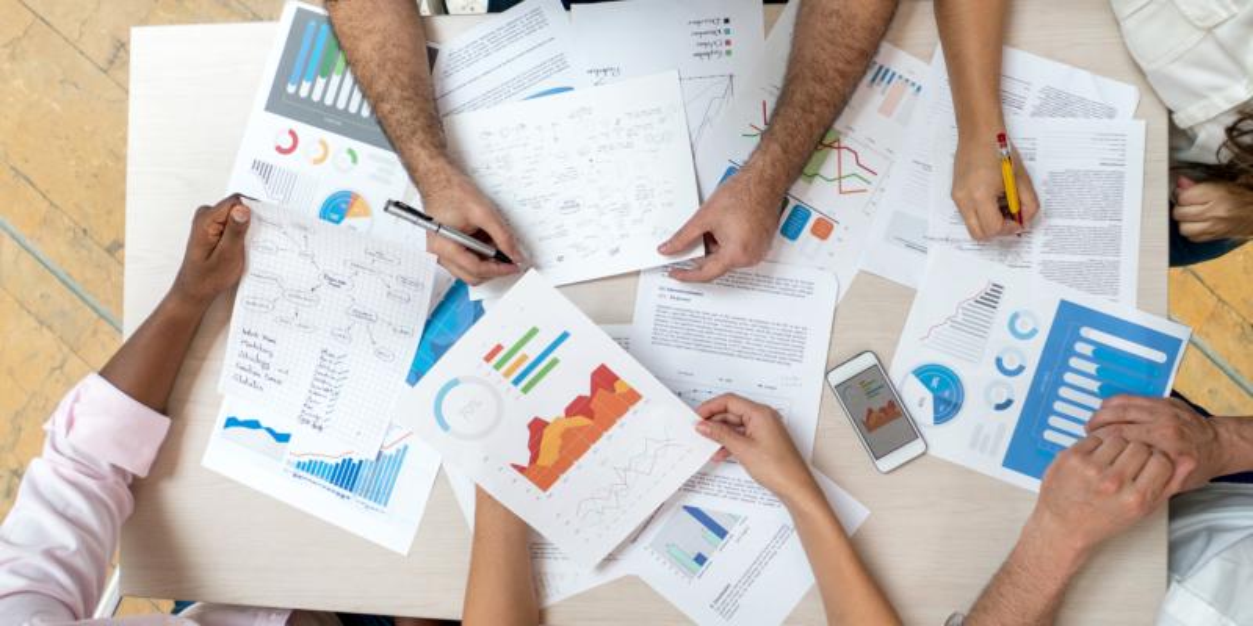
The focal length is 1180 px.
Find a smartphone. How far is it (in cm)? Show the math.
Pixel: (876, 412)
Opposite edges: (848, 360), (906, 462)
Size in pixels = √((906 − 848)² + (462 − 360)²) = 117 px
Real size ≈ 12.1 cm
Distance = focal length × real size / size in pixels = 1180 × 12.1 / 117 = 122.0 cm
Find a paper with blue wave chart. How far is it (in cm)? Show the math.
Pixel: (1020, 365)
Opposite edges: (891, 368), (1180, 359)
Size in pixels = √((1180 − 891)² + (368 − 359)²) = 289 px
Real size ≈ 29.6 cm
Distance = focal length × real size / size in pixels = 1180 × 29.6 / 289 = 120.9 cm
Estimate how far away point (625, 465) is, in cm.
120.7
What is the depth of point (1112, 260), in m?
1.215
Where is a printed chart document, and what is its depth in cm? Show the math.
Pixel: (556, 421)
Opposite edges: (450, 349), (666, 496)
Size in pixels = √((666 − 450)² + (496 − 349)²) = 261 px
Real size ≈ 26.7 cm
Distance = focal length × real size / size in pixels = 1180 × 26.7 / 261 = 120.7 cm
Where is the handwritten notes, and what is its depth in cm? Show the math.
Pixel: (584, 172)
Opposite edges: (453, 154), (694, 185)
Size in pixels = √((694 − 453)² + (185 − 154)²) = 243 px
Real size ≈ 25.9 cm
Distance = focal length × real size / size in pixels = 1180 × 25.9 / 243 = 125.8 cm
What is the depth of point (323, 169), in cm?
128.8
